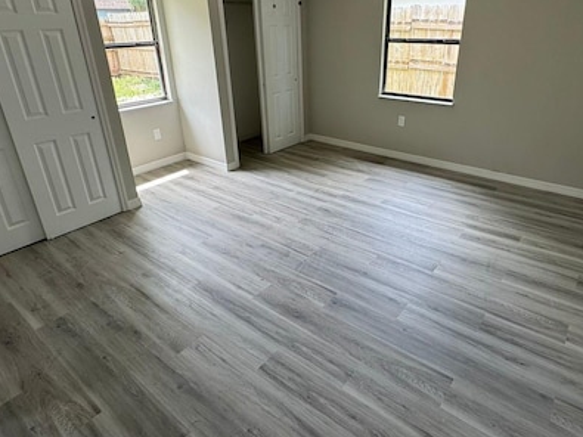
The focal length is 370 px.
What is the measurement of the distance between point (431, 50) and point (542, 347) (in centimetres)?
321

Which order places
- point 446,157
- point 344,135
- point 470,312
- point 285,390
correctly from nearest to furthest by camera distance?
1. point 285,390
2. point 470,312
3. point 446,157
4. point 344,135

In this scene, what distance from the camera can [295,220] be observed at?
3.34 metres

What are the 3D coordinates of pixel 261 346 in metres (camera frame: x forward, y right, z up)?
(2.15, -0.14, -0.68)

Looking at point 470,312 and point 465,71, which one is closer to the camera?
point 470,312

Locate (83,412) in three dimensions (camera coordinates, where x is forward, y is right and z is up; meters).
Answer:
(1.90, -0.92, -0.86)

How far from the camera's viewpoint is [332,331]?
7.23 feet

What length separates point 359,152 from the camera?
488 cm

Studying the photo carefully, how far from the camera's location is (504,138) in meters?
3.68

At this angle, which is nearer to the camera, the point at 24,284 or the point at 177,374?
the point at 177,374

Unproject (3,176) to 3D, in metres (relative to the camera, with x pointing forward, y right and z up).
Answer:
(2.95, -2.09, 0.34)

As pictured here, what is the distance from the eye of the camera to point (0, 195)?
9.81 ft

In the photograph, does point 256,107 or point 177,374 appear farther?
point 256,107

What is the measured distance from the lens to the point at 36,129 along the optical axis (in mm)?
2956

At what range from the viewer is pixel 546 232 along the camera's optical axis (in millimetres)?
2940

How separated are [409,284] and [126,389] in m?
1.71

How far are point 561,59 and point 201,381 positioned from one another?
3826 mm

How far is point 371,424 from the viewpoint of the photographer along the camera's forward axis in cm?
173

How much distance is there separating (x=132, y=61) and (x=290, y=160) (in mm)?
2078

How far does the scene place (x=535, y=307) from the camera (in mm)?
2233

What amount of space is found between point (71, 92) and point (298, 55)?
2.77 meters

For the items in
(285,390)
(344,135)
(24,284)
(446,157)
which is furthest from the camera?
(344,135)

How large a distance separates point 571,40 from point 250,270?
134 inches
